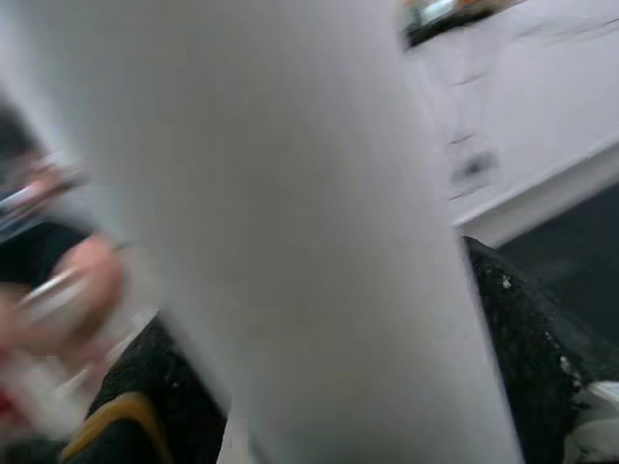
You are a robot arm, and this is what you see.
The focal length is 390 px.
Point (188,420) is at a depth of 0.06 metres.
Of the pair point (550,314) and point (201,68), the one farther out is point (550,314).
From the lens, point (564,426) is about 0.06 metres away.
